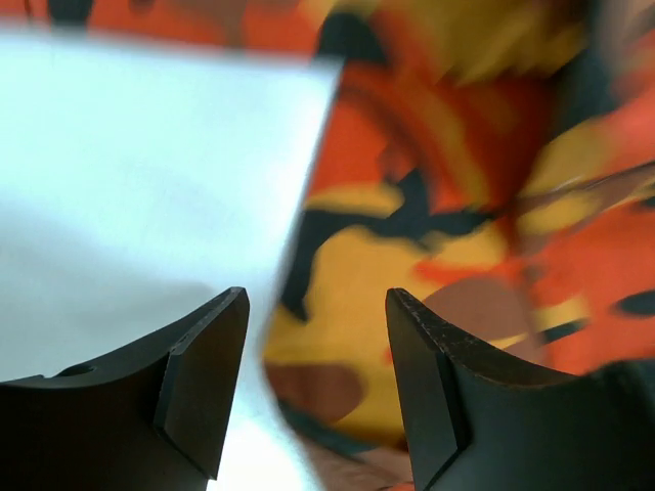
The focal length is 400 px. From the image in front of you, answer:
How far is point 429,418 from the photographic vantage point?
3.42 inches

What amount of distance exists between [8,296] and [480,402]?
0.16m

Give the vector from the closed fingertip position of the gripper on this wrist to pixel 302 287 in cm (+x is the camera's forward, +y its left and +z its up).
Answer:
(3.1, 0.7, 0.0)

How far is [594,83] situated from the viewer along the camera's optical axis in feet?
0.57

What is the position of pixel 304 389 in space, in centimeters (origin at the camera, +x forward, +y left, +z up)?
(18.4, 1.2, -6.4)

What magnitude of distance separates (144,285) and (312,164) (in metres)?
0.09

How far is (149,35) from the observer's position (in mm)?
152

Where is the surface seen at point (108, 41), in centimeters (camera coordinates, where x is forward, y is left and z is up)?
(14.8, 8.2, 7.8)

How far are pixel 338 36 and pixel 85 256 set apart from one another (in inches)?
5.50

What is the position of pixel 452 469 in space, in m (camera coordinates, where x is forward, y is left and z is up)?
(0.074, -0.023, -0.040)

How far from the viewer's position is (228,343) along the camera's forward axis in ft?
0.41

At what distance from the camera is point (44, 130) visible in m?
0.14

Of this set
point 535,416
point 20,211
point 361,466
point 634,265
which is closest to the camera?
point 535,416

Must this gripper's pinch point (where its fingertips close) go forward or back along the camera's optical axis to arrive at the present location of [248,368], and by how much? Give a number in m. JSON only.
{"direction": "forward", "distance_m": 0.026}

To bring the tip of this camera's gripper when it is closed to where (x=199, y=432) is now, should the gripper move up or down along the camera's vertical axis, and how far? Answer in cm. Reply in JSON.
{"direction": "down", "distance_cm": 2.8}

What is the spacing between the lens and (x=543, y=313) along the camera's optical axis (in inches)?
8.87

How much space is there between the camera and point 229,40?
162 millimetres

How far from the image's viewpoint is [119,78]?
15.0 centimetres

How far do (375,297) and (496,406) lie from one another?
14.2 cm

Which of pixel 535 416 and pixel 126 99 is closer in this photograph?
pixel 535 416

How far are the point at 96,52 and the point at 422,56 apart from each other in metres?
0.14

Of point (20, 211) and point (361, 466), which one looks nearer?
point (20, 211)

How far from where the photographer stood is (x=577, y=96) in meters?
0.18

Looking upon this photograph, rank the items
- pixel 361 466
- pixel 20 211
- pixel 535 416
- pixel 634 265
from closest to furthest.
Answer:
pixel 535 416 < pixel 20 211 < pixel 361 466 < pixel 634 265

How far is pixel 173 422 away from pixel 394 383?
5.44 inches

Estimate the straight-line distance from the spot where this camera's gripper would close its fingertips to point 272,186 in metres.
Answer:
0.05

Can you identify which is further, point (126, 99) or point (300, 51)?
point (300, 51)
